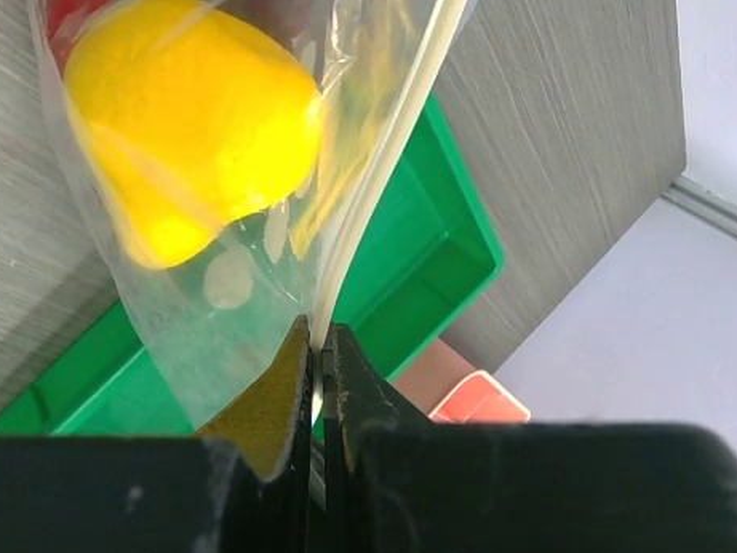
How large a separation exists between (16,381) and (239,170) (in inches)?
11.74

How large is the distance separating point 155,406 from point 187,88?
353mm

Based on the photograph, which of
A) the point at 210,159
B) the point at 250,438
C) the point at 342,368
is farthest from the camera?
the point at 210,159

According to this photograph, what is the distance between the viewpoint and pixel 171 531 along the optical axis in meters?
0.031

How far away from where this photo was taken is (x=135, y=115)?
0.183m

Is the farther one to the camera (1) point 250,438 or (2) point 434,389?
(2) point 434,389

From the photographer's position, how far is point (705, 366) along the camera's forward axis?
2.614 ft

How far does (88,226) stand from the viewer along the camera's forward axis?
338 millimetres

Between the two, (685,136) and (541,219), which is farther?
(685,136)

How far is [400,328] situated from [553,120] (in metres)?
0.244

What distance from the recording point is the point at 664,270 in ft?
2.830

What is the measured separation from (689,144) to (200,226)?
778mm

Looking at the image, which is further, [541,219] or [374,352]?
[541,219]

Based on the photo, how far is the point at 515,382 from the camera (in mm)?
882

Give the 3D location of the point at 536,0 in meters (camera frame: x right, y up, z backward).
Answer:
(0.131, 0.215, -0.487)

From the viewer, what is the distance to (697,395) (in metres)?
0.787

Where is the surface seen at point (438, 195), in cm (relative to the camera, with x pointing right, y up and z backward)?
(5.7, 6.7, -51.8)

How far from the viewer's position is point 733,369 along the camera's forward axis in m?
0.783

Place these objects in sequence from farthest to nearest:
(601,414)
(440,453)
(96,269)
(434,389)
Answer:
(601,414), (434,389), (96,269), (440,453)

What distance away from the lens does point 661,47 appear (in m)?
0.639

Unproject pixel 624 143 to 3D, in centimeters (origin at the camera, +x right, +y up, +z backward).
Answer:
(28.3, 14.9, -70.5)

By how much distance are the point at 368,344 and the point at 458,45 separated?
265mm
